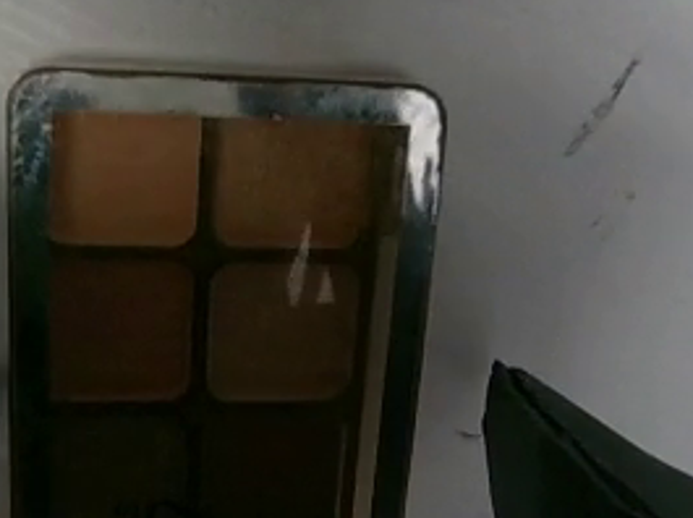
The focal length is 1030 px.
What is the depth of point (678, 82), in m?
0.133
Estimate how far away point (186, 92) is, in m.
0.120
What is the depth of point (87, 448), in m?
0.133
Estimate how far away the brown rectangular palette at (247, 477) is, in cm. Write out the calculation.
Physical size ≈ 5.2 cm
Edges: (14, 477), (404, 477)
Size in the image = 404 - 14 = 390 px
Depth = focal length × physical size / size in the image = 1030 × 5.2 / 390 = 13.7 cm
